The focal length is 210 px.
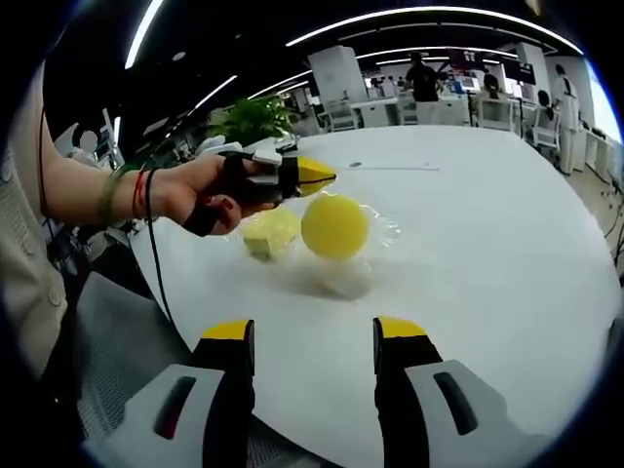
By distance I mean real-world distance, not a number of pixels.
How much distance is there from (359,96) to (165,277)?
5597 millimetres

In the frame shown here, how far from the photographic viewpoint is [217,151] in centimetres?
23.5

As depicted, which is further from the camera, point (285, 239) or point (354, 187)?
point (354, 187)

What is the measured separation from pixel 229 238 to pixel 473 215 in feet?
1.64

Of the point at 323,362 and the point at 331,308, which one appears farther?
the point at 331,308

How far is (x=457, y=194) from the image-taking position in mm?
329

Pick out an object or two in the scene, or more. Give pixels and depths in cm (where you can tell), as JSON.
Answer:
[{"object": "paler yellow block", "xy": [271, 234], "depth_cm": 33.1}, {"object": "grey chair", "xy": [126, 322]}, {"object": "round bright yellow silicone block", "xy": [335, 227], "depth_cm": 22.6}, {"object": "potted plant", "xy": [252, 118], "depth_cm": 70.7}, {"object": "white table", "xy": [487, 253], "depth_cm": 20.7}]

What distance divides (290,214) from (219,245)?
19.8cm

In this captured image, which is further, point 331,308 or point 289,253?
point 289,253

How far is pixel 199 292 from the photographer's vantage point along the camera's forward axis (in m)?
0.33

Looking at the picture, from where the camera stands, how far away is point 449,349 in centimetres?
14.3

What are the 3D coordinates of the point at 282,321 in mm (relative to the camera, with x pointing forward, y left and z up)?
(237, 38, -113)

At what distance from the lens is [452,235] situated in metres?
0.26

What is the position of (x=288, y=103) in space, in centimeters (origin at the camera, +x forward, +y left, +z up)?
(504.9, 70.9, 361.5)

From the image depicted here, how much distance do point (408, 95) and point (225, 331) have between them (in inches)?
128.87

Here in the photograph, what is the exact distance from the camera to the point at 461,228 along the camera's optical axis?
0.855 feet

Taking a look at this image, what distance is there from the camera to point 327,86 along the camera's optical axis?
4492 mm

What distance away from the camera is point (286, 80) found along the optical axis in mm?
4629
